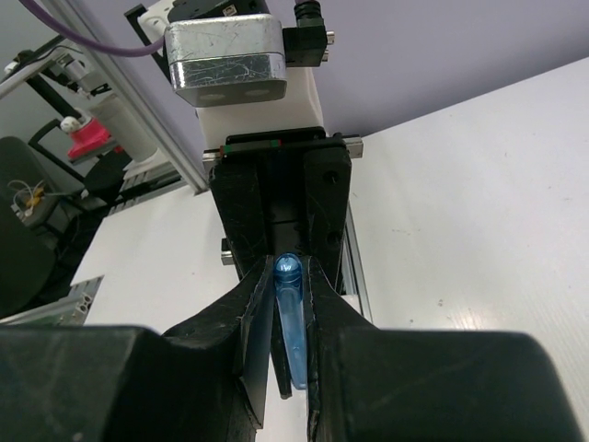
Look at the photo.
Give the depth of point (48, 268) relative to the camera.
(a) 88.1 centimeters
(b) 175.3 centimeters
b

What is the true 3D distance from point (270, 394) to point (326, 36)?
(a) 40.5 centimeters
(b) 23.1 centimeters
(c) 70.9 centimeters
a

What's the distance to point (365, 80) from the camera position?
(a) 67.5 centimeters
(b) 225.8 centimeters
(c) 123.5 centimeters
a

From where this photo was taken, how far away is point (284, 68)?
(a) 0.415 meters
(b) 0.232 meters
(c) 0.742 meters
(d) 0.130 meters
d

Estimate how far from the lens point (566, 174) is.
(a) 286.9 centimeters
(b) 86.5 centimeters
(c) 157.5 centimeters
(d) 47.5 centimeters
d

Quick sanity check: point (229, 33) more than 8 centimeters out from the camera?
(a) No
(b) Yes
b

